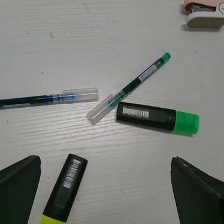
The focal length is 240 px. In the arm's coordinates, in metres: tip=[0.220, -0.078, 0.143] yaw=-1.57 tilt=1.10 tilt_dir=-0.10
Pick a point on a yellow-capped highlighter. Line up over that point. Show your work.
Yellow-capped highlighter: at (60, 199)
Spot straight below the gripper: (88, 172)
Offset right in the image ≈ -0.030 m
Offset up in the image ≈ -0.030 m
Image right, in the arm's axes = (cos(yaw), sin(yaw)) = (cos(-1.57), sin(-1.57)) = (0.001, -1.000)
Image up, in the arm's axes = (-sin(yaw), cos(yaw)) = (1.000, 0.001)
Move = offset right * image right + offset up * image up = -0.030 * (0.001, -1.000) + (-0.030) * (1.000, 0.001) = (-0.030, 0.030) m
Goal = tip + move = (0.220, -0.078) + (-0.030, 0.030) = (0.190, -0.048) m
Length of the move = sqrt((-0.030)^2 + 0.030^2) = 0.042 m
Lined up already (within 0.02 m)? 0.042 >= 0.02, so no
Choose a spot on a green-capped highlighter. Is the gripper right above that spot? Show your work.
Green-capped highlighter: at (157, 117)
Spot straight below the gripper: (88, 172)
Offset right in the image ≈ 0.083 m
Offset up in the image ≈ 0.066 m
Image right, in the arm's axes = (cos(yaw), sin(yaw)) = (cos(-1.57), sin(-1.57)) = (0.001, -1.000)
Image up, in the arm's axes = (-sin(yaw), cos(yaw)) = (1.000, 0.001)
Move = offset right * image right + offset up * image up = 0.083 * (0.001, -1.000) + 0.066 * (1.000, 0.001) = (0.066, -0.083) m
Goal = tip + move = (0.220, -0.078) + (0.066, -0.083) = (0.286, -0.161) m
Length of the move = sqrt(0.066^2 + (-0.083)^2) = 0.106 m
Lined up (within 0.02 m)? 0.106 >= 0.02, so no
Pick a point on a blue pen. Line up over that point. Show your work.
Blue pen: at (36, 99)
Spot straight below the gripper: (88, 172)
Offset right in the image ≈ -0.064 m
Offset up in the image ≈ 0.084 m
Image right, in the arm's axes = (cos(yaw), sin(yaw)) = (cos(-1.57), sin(-1.57)) = (0.001, -1.000)
Image up, in the arm's axes = (-sin(yaw), cos(yaw)) = (1.000, 0.001)
Move = offset right * image right + offset up * image up = -0.064 * (0.001, -1.000) + 0.084 * (1.000, 0.001) = (0.084, 0.064) m
Goal = tip + move = (0.220, -0.078) + (0.084, 0.064) = (0.304, -0.014) m
Length of the move = sqrt(0.084^2 + 0.064^2) = 0.106 m
Lined up already (within 0.02 m)? 0.106 >= 0.02, so no
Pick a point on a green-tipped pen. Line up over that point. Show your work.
Green-tipped pen: at (132, 88)
Spot straight below the gripper: (88, 172)
Offset right in the image ≈ 0.054 m
Offset up in the image ≈ 0.106 m
Image right, in the arm's axes = (cos(yaw), sin(yaw)) = (cos(-1.57), sin(-1.57)) = (0.001, -1.000)
Image up, in the arm's axes = (-sin(yaw), cos(yaw)) = (1.000, 0.001)
Move = offset right * image right + offset up * image up = 0.054 * (0.001, -1.000) + 0.106 * (1.000, 0.001) = (0.106, -0.054) m
Goal = tip + move = (0.220, -0.078) + (0.106, -0.054) = (0.326, -0.132) m
Length of the move = sqrt(0.106^2 + (-0.054)^2) = 0.119 m
Lined up already (within 0.02 m)? 0.119 >= 0.02, so no
